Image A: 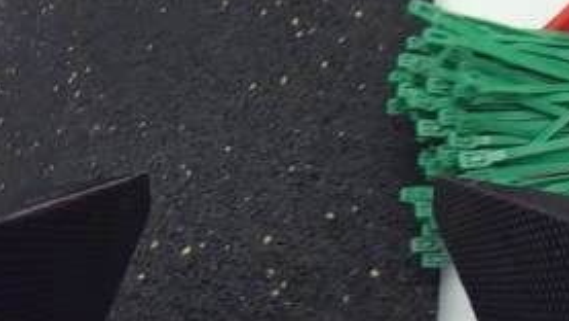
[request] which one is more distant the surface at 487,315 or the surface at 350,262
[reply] the surface at 350,262
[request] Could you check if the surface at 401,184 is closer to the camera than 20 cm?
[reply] no
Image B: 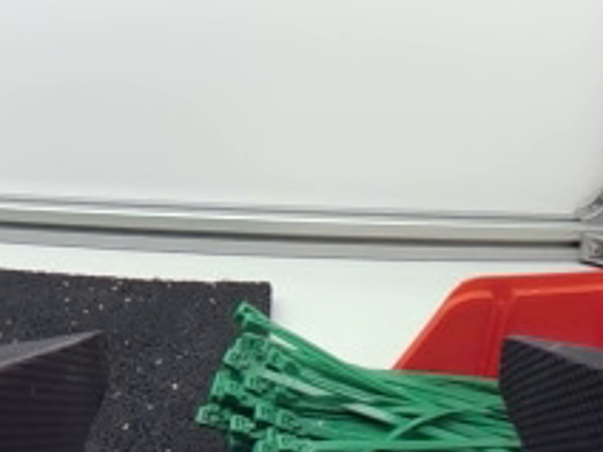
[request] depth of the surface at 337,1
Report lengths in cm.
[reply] 57.5 cm
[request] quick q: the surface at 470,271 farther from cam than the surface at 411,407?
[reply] yes
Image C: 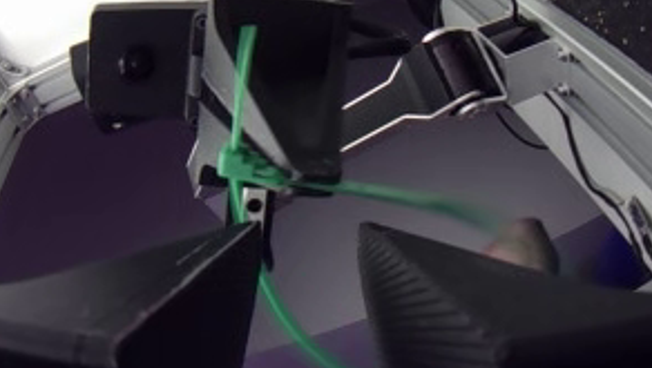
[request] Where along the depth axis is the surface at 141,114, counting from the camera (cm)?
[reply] 20.2 cm
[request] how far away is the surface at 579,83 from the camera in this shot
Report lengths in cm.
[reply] 41.6 cm
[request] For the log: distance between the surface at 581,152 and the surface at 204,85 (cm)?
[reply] 49.0 cm
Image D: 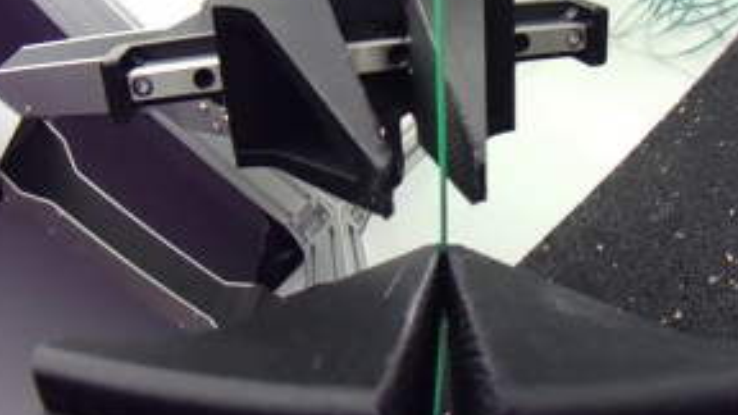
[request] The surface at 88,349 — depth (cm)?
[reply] 4.6 cm
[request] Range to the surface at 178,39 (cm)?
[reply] 17.1 cm
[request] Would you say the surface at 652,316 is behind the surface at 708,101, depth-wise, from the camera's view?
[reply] no
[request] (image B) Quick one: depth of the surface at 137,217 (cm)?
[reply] 60.4 cm
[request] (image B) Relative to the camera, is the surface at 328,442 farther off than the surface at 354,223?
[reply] no
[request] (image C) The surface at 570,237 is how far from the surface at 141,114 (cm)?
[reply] 140.9 cm
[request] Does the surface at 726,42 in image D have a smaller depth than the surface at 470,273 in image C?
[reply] no
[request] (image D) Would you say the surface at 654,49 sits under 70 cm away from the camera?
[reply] yes
